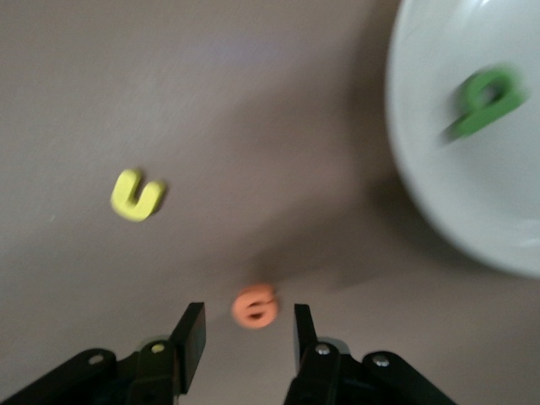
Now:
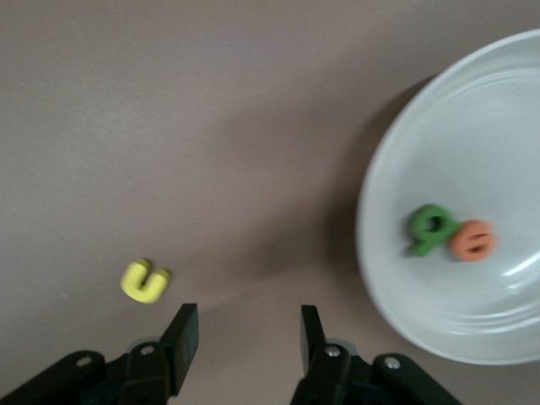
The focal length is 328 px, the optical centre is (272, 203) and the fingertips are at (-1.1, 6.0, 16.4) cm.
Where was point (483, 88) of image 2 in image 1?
out of view
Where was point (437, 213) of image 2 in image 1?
[497, 74]
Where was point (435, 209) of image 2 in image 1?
[494, 70]
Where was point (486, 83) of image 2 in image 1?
out of view
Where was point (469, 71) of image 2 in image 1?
out of view
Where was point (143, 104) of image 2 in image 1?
out of view
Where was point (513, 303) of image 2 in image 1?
out of view
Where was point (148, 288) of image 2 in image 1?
[141, 199]
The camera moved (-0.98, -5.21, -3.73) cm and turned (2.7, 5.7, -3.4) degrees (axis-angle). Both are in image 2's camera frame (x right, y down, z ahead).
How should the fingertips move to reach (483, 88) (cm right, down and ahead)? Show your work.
Same point in image 1: out of view, so can't triangulate
Depth by eye ≈ 18.4 cm
Right of the camera ≈ 12.1 cm
Down from the camera ≈ -6.6 cm
Offset = (right, down, depth) - fingertips = (12.1, -6.6, 18.4) - (-1.1, 6.0, 16.4) = (13.2, -12.6, 2.0) cm
Between the fingers? no
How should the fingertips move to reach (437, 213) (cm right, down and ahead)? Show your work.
Same point in image 1: (497, 74)
Lens distortion: small
Corrected for the turn = (497, 74) rotated by (-2.7, -5.7, 3.4) degrees = (455, 110)
Shift in y = 110 - 213 = -103 px
Pixels from centre = 110 - 203 = -93 px
Depth = (focal length · move down - pixels from centre · move ahead) / shift = (328 · (-5.21) - (-93) · (-3.73)) / (-103) = (-1708.88 - 346.89) / (-103) = -2055.77 / (-103) = 20.0 cm
Right of the camera = (x - centre x) · depth / focal length = (437 - 272) · 20.0 / 328 = 10.1 cm
Down from the camera = (y - centre y) · depth / focal length = (213 - 203) · 20.0 / 328 = 0.6 cm
Offset = (right, down, depth) - fingertips = (10.1, 0.6, 20.0) - (-1.1, 6.0, 16.4) = (11.2, -5.4, 3.6) cm
Between the fingers? no
